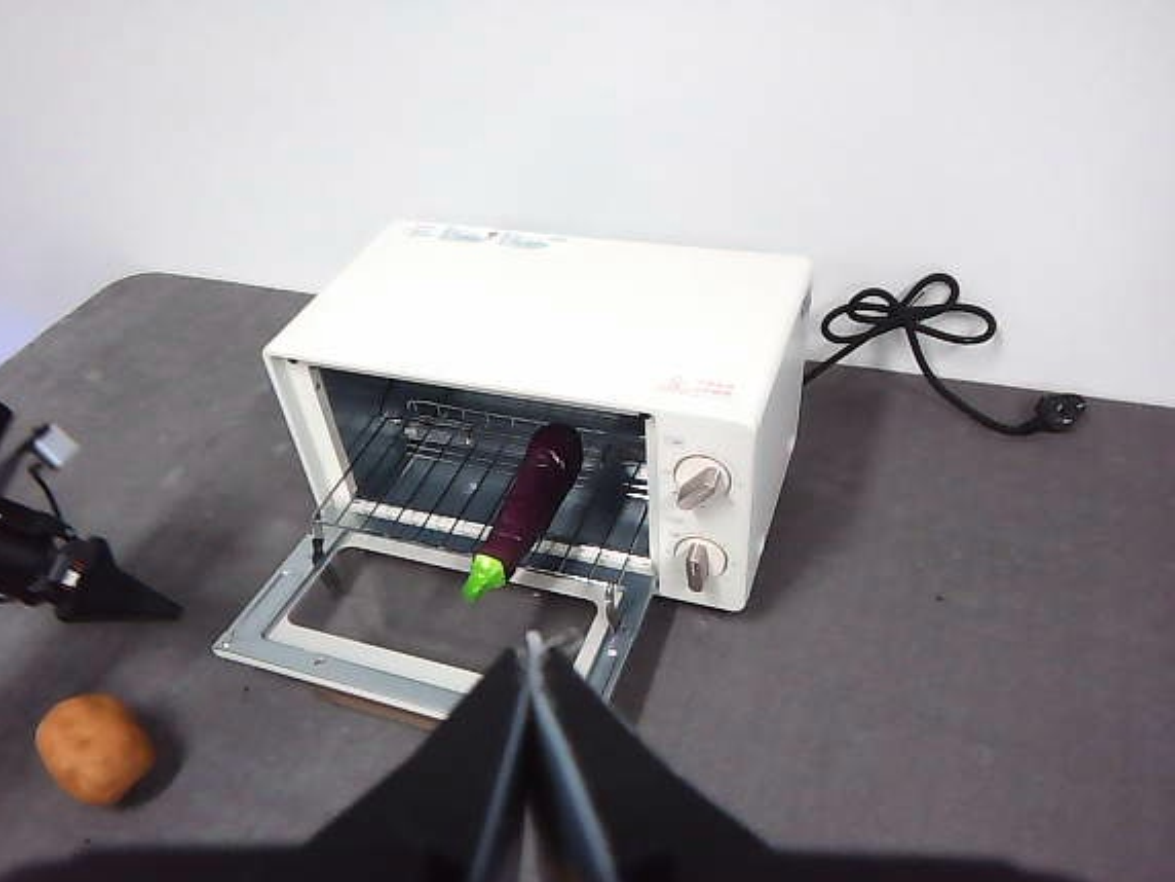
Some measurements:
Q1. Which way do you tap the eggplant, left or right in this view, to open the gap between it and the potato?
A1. Right

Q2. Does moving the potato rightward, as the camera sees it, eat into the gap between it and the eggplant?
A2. Yes

